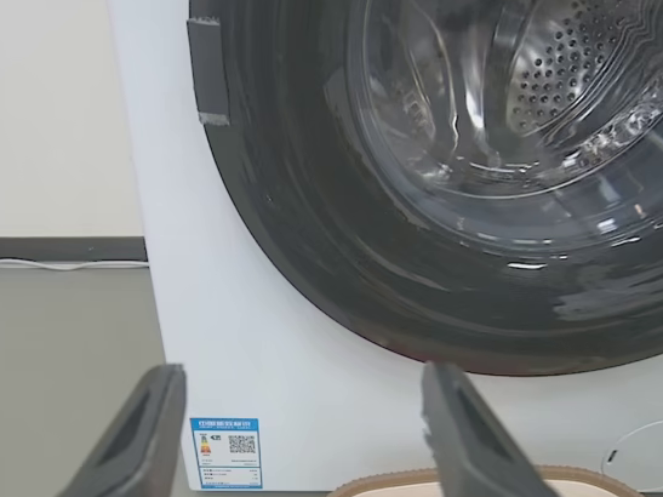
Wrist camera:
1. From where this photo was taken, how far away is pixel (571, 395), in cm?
57.1 centimeters
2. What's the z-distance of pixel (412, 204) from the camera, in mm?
484 millimeters
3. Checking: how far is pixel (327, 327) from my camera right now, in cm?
52.9 centimeters
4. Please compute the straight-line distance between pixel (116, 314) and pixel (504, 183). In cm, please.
73.5 centimeters
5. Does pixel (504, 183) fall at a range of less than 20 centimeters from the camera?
no
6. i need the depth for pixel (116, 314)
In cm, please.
100.6 centimeters
